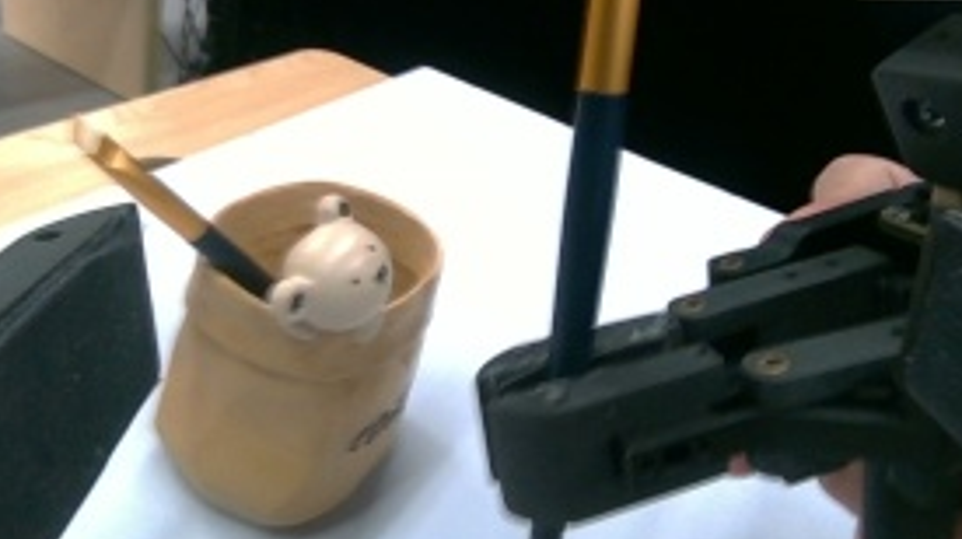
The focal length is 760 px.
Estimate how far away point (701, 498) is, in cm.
27.8
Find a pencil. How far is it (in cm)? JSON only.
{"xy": [99, 145], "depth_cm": 16.7}
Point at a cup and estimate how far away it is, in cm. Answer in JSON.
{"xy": [281, 404], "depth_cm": 20.5}
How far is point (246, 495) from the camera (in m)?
0.219
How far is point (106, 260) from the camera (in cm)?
8.2
